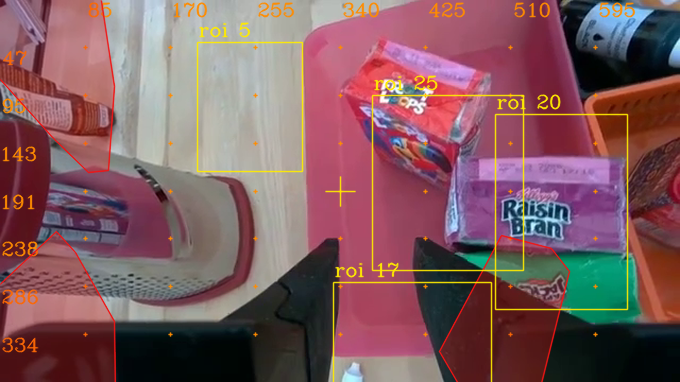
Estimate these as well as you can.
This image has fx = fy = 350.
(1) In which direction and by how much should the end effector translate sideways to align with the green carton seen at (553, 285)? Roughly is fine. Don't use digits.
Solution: Right: eight centimetres
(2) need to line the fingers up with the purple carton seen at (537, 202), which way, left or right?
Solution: Right
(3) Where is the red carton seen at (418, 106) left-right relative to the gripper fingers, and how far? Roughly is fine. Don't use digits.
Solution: Right: three centimetres
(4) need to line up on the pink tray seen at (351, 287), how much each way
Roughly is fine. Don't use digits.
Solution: Left: zero centimetres and down: twelve centimetres
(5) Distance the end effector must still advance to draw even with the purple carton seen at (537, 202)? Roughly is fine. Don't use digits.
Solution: Five centimetres
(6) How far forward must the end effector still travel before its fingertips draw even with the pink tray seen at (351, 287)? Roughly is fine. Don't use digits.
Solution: Fifteen centimetres
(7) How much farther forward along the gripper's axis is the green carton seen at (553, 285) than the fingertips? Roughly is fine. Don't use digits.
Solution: Three centimetres
